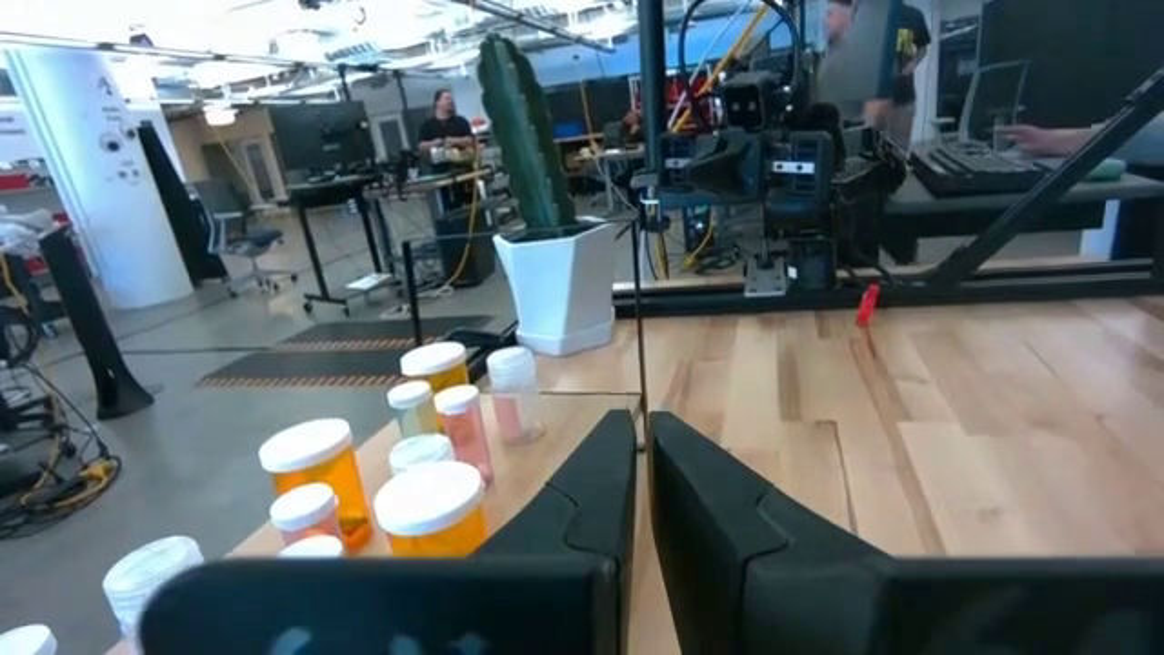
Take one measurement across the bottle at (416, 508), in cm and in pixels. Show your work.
Actual size ≈ 4.5 cm
Edge pixels: (375, 508), (484, 508)
Size in pixels = 484 - 375 = 109 px
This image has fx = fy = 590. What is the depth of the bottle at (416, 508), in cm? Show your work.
Distance from the camera = focal length × actual size / size in pixels = 590 × 4.5 / 109 = 24.4 cm
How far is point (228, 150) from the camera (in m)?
3.98
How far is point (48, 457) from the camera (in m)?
2.11
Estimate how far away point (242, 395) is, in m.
2.37
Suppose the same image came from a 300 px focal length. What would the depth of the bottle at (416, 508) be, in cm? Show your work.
Distance from the camera = focal length × actual size / size in pixels = 300 × 4.5 / 109 = 12.4 cm
